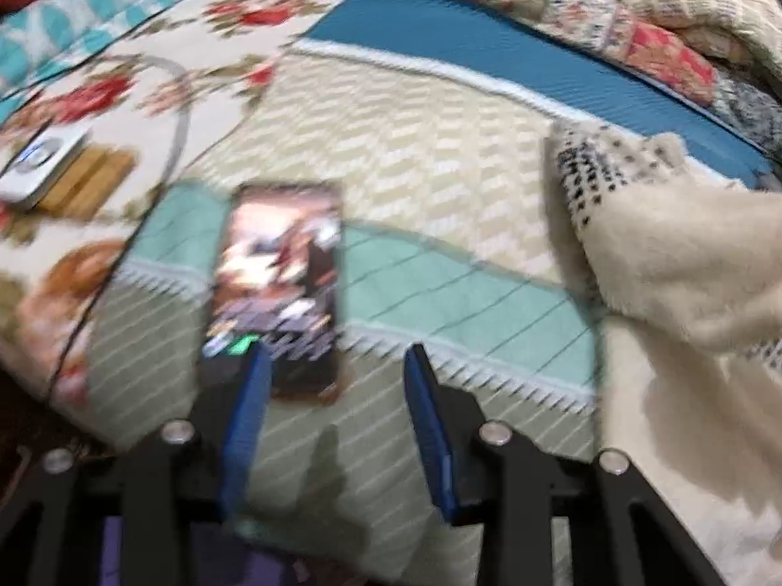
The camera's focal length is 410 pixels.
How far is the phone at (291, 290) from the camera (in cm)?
24.6
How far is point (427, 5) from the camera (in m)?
0.616
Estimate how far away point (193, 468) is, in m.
0.068
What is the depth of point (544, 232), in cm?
30.8
